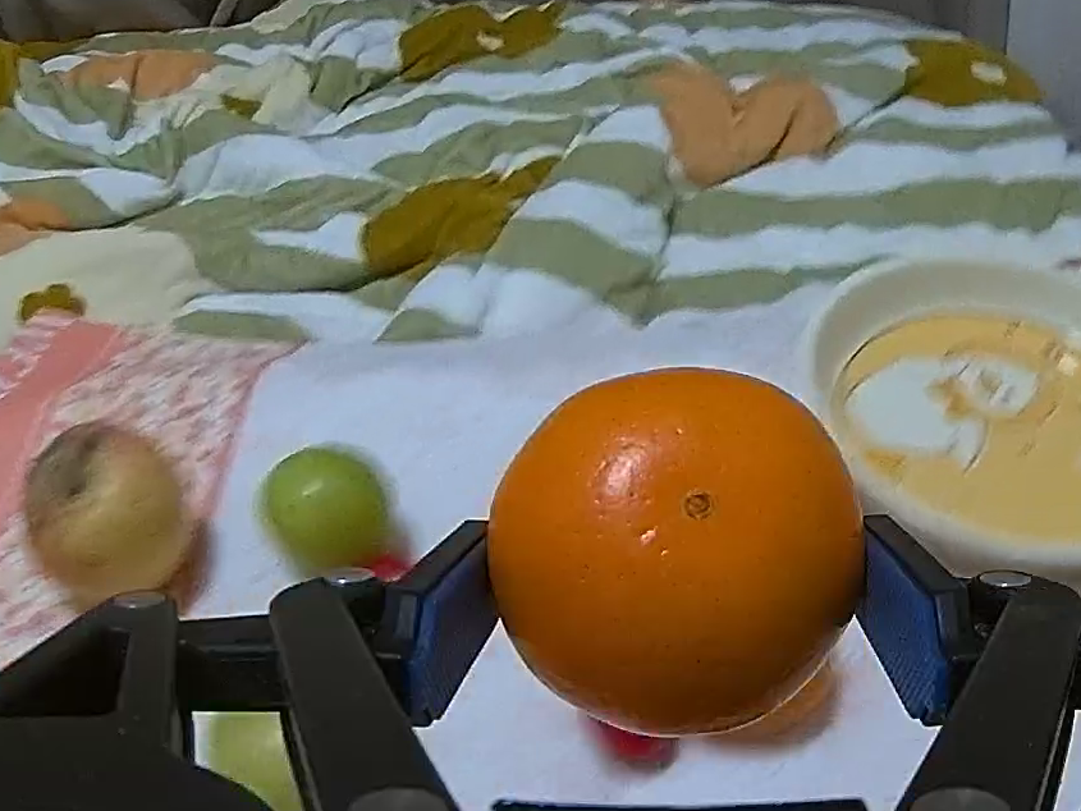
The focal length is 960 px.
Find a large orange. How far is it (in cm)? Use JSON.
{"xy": [676, 530], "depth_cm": 12.5}
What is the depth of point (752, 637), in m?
0.125
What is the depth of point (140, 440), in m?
0.322
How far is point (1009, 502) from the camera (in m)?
0.381
